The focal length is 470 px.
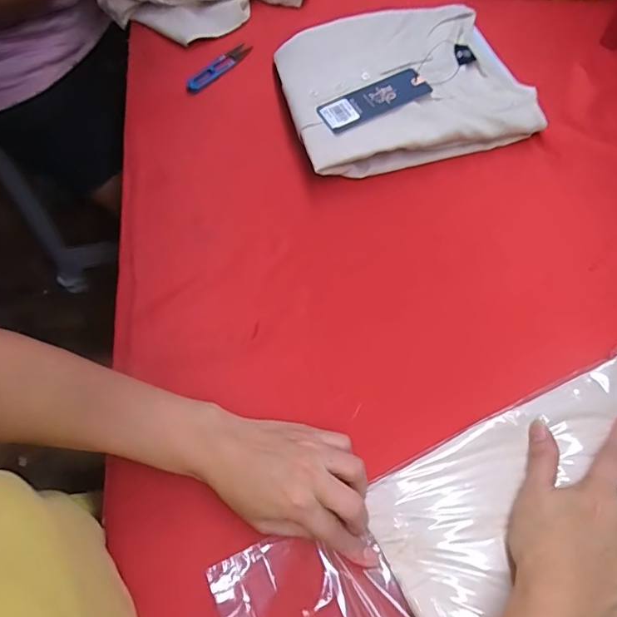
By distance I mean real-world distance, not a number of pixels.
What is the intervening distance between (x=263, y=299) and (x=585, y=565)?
1.015 feet

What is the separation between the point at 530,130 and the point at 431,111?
0.109 m

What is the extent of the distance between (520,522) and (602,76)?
1.617 feet

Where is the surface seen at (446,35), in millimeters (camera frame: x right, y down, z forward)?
(163, -325, 548)

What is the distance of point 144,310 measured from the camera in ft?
1.463

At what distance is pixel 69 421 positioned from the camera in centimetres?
33.0

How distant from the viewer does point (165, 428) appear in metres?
0.349

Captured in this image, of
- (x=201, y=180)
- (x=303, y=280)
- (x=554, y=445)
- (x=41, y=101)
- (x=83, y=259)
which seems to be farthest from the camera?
(x=83, y=259)

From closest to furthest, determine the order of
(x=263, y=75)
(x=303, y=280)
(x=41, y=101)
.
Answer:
(x=303, y=280) → (x=263, y=75) → (x=41, y=101)

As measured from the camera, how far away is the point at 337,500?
0.340 metres

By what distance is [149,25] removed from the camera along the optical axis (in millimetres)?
616

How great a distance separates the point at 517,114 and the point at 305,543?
0.461 m

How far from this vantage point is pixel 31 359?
34.3 centimetres

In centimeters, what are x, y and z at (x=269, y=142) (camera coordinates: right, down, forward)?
(-4.2, -17.9, 50.1)

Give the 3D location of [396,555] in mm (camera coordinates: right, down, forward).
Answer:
(64, 180, 360)

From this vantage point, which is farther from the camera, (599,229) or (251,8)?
(251,8)

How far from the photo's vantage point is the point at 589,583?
12.09 inches

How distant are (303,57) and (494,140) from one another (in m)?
0.237

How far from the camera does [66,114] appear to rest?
30.48 inches

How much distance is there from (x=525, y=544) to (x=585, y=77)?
49.6cm

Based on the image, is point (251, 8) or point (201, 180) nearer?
point (201, 180)

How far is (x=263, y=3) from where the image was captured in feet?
2.012

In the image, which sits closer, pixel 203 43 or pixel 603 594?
pixel 603 594
